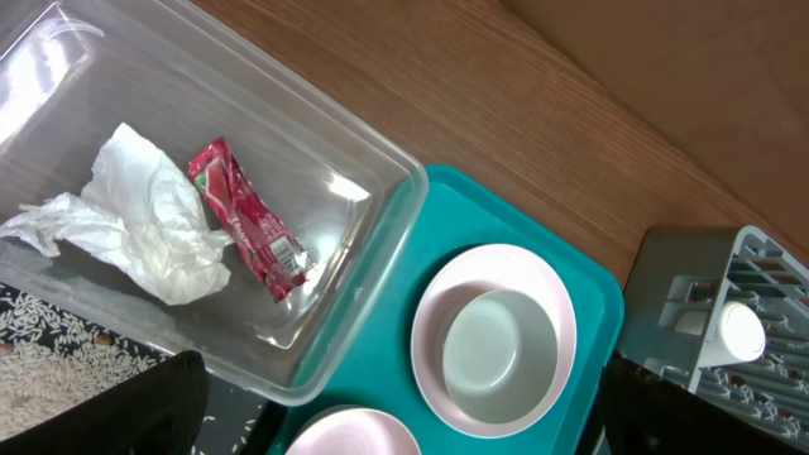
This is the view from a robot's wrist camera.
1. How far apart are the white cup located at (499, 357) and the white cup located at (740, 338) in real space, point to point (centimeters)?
About 23.2 cm.
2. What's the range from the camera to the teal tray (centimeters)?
About 41.5 cm.
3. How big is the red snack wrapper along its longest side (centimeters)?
About 12.8 cm.
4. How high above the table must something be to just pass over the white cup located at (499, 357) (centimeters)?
About 3.0 cm.
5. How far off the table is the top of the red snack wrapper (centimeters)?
About 4.4 cm.
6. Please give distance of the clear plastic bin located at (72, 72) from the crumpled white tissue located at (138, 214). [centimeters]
About 13.0 cm.
